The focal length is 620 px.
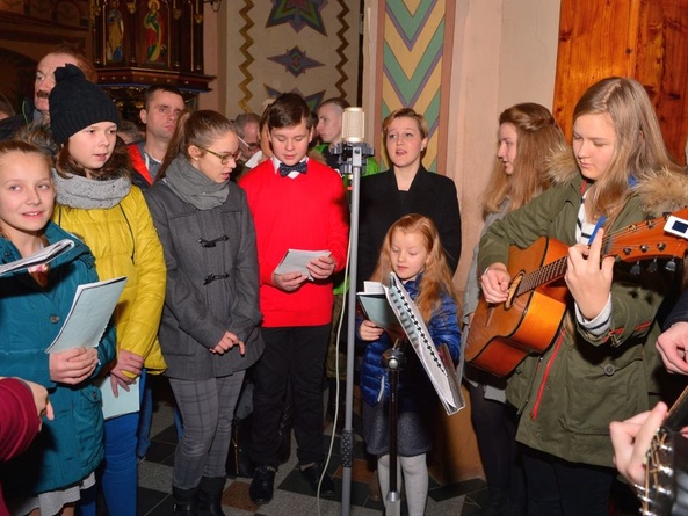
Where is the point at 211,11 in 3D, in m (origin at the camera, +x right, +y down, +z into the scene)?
(-1.77, -3.31, 8.33)

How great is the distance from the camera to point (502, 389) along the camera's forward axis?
2538 mm

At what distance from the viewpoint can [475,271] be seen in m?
2.77

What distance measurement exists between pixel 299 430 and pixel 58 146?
1682 mm

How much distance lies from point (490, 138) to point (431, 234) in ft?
3.27

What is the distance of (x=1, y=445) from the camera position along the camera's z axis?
1226 mm

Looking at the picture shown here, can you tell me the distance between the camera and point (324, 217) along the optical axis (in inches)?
118

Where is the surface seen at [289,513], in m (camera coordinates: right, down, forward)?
(-0.25, 1.16, 2.83)

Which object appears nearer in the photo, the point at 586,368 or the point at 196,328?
the point at 586,368

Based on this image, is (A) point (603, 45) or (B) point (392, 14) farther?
(B) point (392, 14)

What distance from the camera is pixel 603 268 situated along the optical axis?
1.58 metres

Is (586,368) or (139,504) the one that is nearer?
(586,368)

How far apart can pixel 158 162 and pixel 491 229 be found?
6.21 ft

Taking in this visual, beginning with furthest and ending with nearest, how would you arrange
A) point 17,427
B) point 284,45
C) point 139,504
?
1. point 284,45
2. point 139,504
3. point 17,427

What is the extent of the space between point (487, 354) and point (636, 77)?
4.42ft

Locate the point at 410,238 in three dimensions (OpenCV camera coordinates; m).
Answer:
(0.27, -0.08, 2.48)

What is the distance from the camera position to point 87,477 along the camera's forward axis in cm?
208

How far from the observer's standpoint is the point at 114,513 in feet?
8.01

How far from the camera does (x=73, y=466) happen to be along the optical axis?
198cm

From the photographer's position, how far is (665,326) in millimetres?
1640

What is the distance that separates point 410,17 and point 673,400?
239cm

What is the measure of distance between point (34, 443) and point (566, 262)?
1.71 m

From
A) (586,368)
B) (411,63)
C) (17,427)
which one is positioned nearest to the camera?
(17,427)
